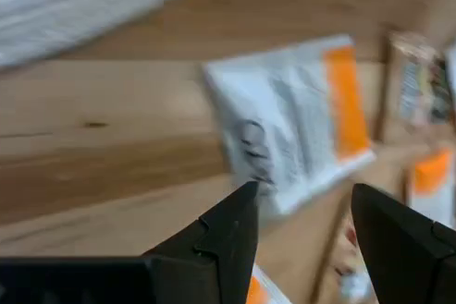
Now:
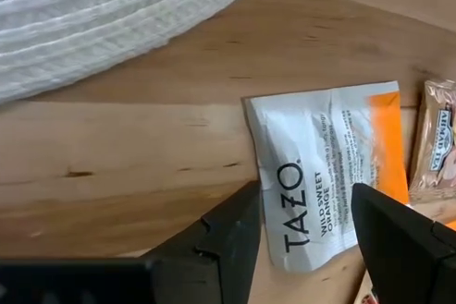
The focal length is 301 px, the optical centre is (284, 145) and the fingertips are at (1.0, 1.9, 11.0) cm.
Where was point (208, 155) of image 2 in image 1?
[186, 110]
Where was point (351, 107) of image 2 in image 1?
[306, 65]
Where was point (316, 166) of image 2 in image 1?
[276, 122]
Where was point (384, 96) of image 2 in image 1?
[338, 52]
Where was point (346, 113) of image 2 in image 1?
[301, 71]
